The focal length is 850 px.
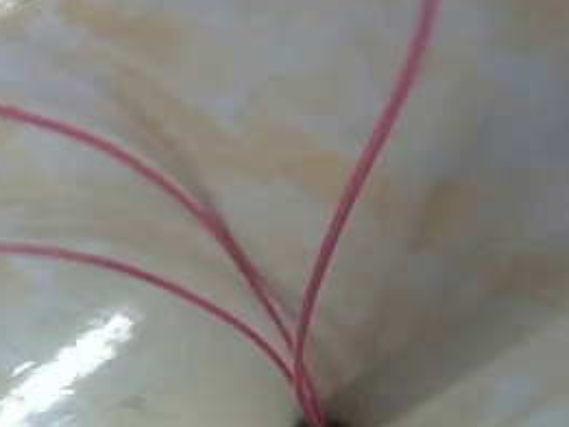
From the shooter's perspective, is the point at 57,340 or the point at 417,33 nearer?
the point at 417,33

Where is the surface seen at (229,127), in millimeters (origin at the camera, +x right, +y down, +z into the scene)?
(-7, -11, 112)

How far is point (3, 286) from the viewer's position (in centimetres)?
13.0

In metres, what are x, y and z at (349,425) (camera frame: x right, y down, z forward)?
(0.011, 0.037, 0.143)

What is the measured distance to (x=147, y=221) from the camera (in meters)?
0.122

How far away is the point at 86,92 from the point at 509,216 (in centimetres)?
5.8

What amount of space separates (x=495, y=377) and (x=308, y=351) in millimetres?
31

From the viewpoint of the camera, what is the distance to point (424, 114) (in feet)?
0.359

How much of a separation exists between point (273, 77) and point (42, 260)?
4.6 centimetres

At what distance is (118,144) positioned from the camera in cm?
11.5

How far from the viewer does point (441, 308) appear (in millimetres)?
127

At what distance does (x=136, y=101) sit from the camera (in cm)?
11.1

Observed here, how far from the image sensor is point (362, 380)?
0.450 ft

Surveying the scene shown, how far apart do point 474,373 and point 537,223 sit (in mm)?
30

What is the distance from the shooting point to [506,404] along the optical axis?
138mm

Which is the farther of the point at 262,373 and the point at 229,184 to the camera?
the point at 262,373

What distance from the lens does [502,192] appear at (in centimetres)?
11.5

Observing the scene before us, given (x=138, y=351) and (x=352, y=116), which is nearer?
(x=352, y=116)

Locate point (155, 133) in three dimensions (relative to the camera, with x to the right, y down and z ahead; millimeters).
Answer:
(-17, -10, 113)
